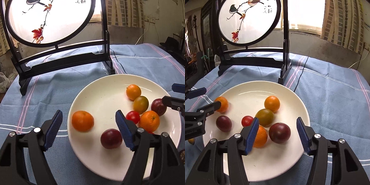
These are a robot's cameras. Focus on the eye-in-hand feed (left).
Set the gripper width for the bright orange mandarin near column 82, row 121: how wide is it (cm)? Just the number.
Answer:
4.4
How far would I have to move to get from the dark purple plum near column 111, row 138 to the small red tomato near column 132, row 117 in a straight line (cm)? Just the number.
Answer:
6.4
